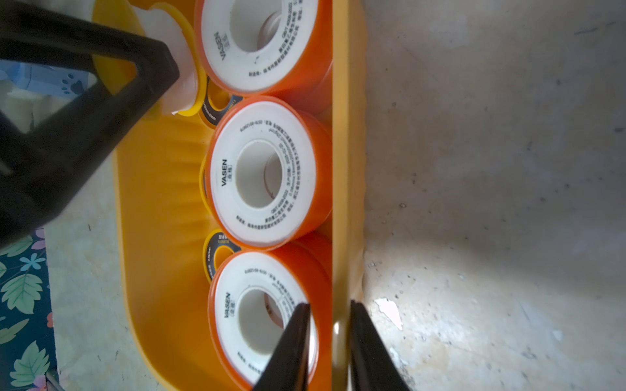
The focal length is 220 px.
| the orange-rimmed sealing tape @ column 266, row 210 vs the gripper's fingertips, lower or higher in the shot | Higher. |
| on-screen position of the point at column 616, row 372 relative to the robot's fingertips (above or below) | Below. |
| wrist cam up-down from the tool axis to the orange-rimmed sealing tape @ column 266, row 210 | Up 3.3 centimetres. |
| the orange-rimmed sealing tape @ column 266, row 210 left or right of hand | Left. |
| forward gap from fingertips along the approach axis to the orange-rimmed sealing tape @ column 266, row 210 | 2.8 centimetres. |
